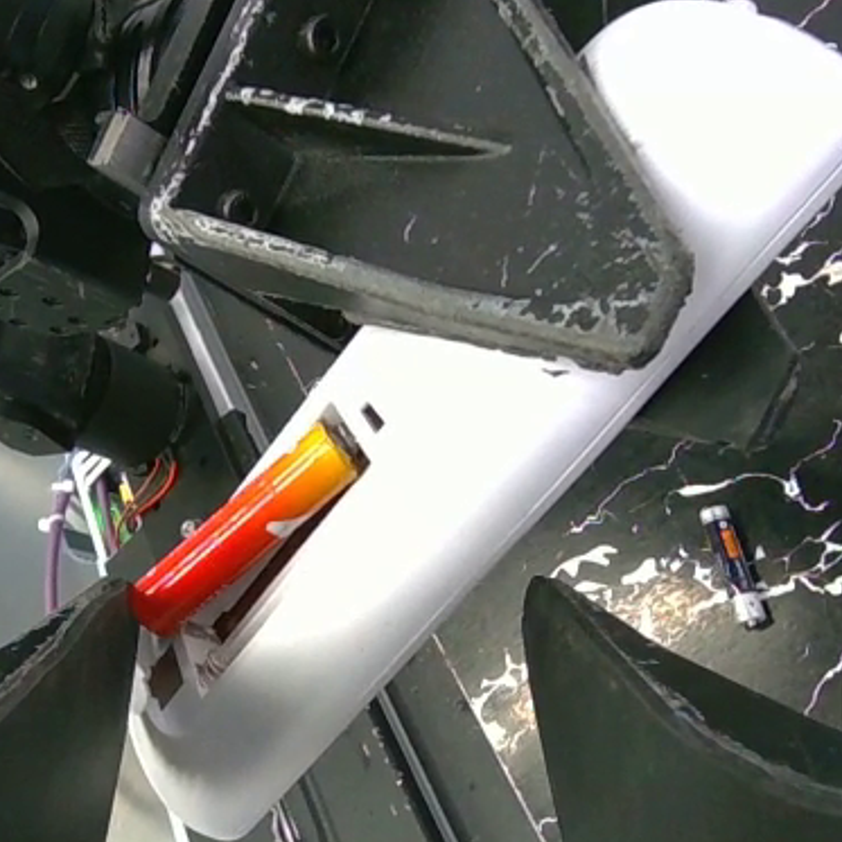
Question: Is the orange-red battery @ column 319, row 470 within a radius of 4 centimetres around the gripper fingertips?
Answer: Yes

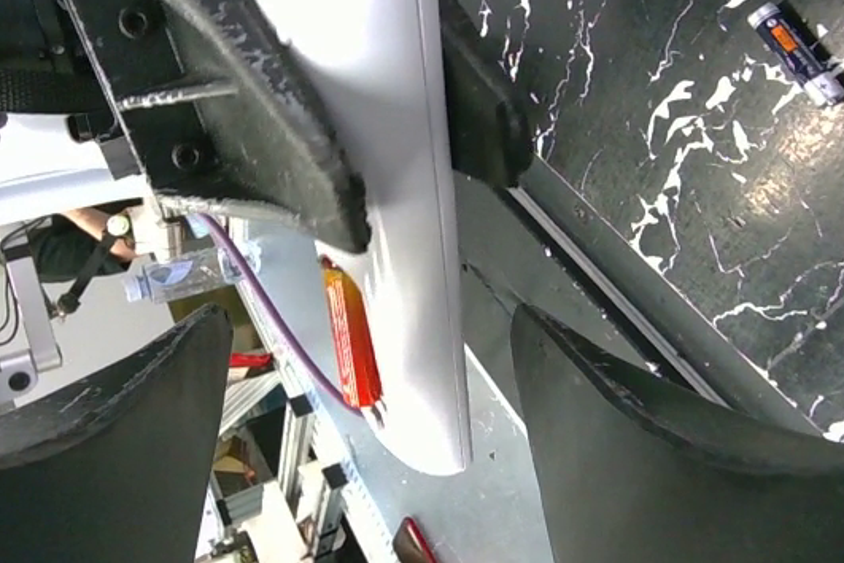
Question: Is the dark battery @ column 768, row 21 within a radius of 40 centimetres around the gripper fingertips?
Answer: Yes

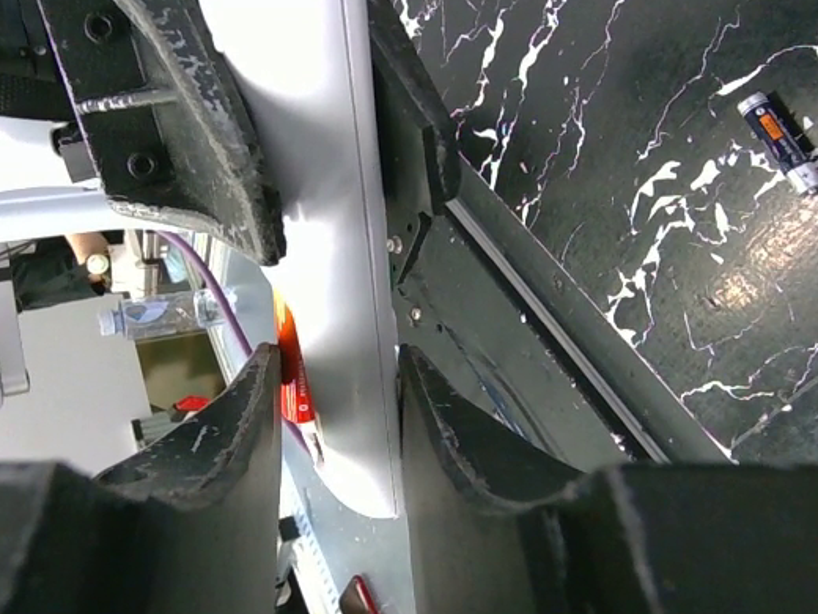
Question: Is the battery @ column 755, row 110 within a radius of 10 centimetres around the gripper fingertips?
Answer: No

